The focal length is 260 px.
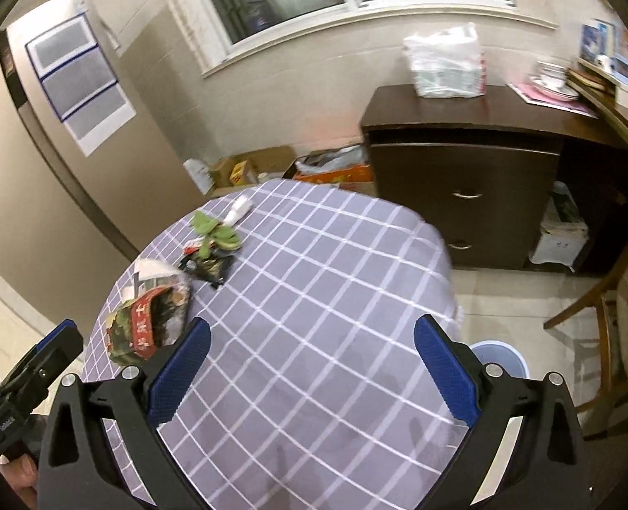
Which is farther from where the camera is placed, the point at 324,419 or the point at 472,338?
the point at 472,338

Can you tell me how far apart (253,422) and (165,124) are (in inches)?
71.38

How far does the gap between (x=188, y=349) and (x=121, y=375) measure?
3.2cm

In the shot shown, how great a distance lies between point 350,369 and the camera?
0.20 m

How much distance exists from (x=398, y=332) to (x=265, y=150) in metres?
1.32

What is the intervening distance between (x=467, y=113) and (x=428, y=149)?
168mm

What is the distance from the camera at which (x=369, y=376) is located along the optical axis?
7.32 inches

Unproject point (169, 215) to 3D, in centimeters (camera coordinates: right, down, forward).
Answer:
(-65.2, -17.4, 101.8)

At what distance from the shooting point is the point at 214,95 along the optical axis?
1.09m

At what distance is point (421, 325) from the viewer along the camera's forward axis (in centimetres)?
10.6

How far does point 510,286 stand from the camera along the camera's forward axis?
0.80 meters

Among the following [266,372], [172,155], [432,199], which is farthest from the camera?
[172,155]

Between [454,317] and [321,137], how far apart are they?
3.756 ft

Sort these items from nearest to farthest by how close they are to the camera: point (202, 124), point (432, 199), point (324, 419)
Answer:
1. point (324, 419)
2. point (432, 199)
3. point (202, 124)

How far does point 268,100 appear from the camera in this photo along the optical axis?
3.465ft

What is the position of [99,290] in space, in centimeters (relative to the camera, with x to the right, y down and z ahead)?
(-81.6, 14.6, 71.5)

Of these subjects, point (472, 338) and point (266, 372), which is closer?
point (266, 372)

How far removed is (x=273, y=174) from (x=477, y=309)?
123.3 centimetres

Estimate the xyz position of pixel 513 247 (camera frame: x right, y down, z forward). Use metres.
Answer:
(0.715, -0.020, 0.714)

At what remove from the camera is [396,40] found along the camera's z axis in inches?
25.81

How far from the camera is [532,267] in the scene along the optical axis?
768 mm

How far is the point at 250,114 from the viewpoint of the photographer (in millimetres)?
1152

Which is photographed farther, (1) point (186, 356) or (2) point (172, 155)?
(2) point (172, 155)
